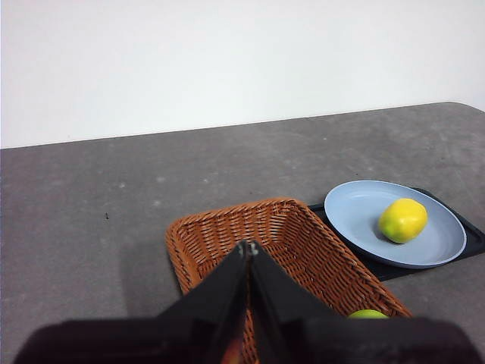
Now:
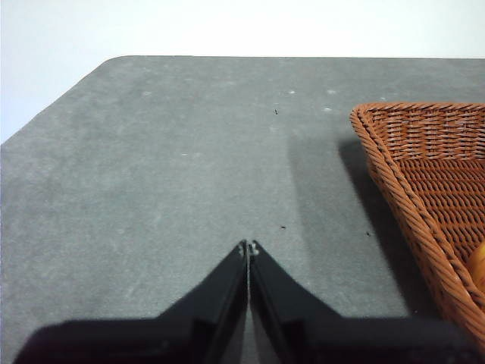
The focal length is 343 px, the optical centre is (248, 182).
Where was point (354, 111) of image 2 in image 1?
[169, 228]
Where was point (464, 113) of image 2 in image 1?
[257, 210]
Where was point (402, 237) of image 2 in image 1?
hidden
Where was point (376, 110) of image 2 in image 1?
[189, 224]
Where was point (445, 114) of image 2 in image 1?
[243, 215]
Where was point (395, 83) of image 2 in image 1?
[215, 160]
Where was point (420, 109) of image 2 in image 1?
[223, 215]
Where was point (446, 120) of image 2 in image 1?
[245, 219]
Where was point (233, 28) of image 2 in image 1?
[51, 117]
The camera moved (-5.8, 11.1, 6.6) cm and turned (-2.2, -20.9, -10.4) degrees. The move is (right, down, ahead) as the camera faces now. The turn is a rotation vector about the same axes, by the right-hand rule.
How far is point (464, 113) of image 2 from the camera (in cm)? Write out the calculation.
In image 1: (257, 210)
Lens distortion: small
Without the rotation = (257, 210) rotated by (2.2, 20.9, 10.4) degrees = (384, 212)
Parallax in y = 212 - 113 = 99 px
Pixels from centre = 212 - 182 = 30 px
Depth = (focal length · move down - pixels from centre · move ahead) / parallax = (343 · 11.1 - 30 · 6.6) / 99 = (3807.3 - 198) / 99 = 3609.3 / 99 = 36.5 cm
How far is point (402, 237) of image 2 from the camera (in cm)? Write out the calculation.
In image 1: hidden, so can't triangulate
Depth by eye ≈ 29.3 cm
